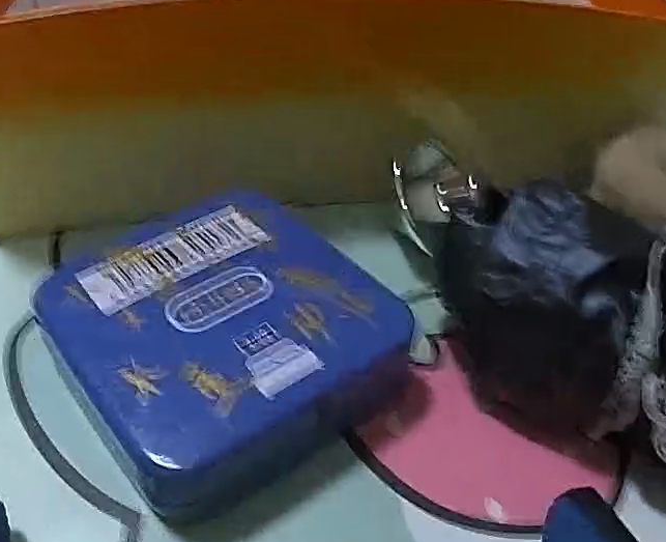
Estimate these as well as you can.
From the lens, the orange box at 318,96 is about 6.6 inches away.
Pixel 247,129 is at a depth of 6.5 inches.
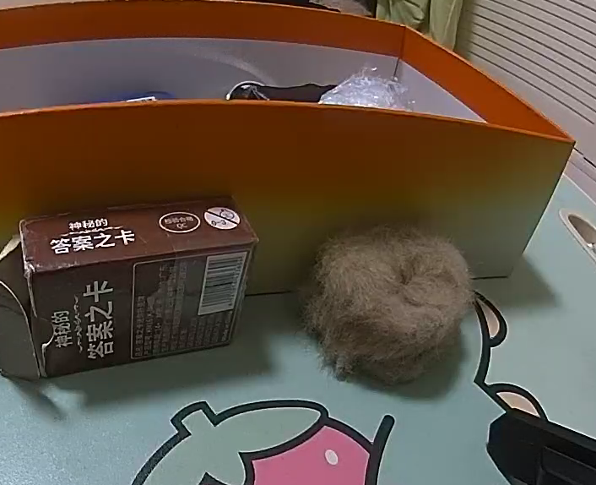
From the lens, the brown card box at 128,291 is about 4.5 inches away.
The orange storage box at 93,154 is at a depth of 4.4 inches.
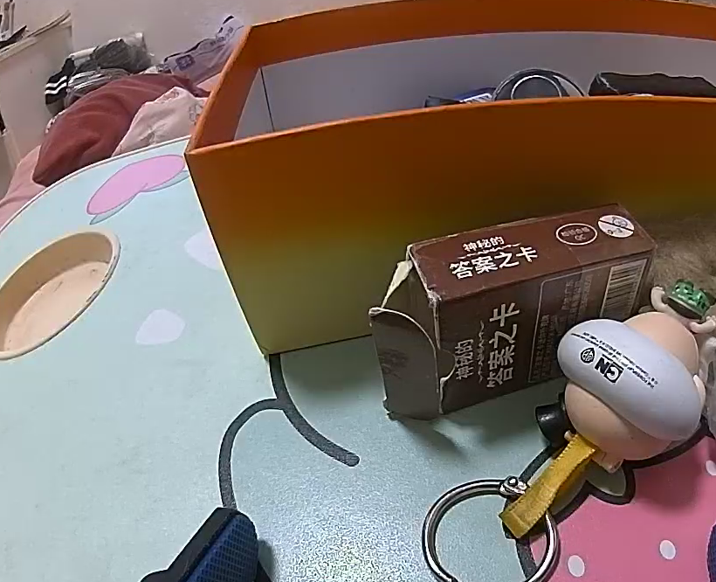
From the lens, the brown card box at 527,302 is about 4.3 inches away.
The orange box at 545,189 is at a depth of 4.8 inches.
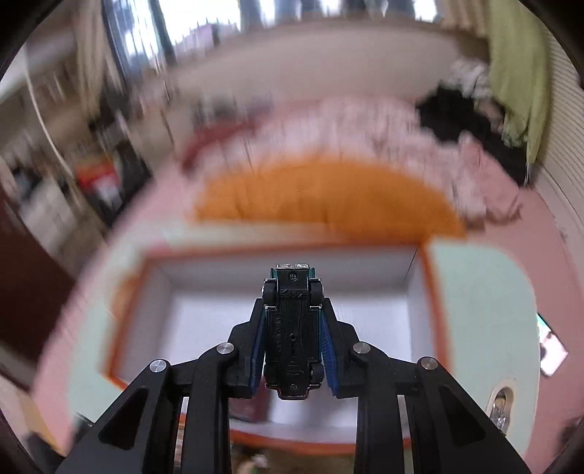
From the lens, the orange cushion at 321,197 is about 9.5 inches away.
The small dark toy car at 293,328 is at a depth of 3.9 inches.
